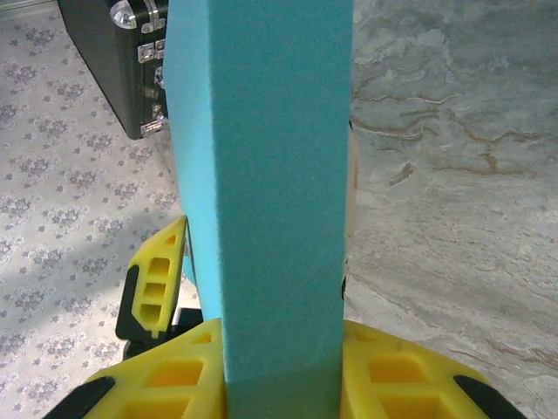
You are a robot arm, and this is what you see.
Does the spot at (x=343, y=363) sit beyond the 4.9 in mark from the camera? no
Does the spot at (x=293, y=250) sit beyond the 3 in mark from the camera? no
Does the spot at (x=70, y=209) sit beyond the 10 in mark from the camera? yes
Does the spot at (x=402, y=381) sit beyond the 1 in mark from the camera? yes
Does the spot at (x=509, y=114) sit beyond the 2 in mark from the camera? yes
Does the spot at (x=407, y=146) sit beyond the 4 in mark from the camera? yes
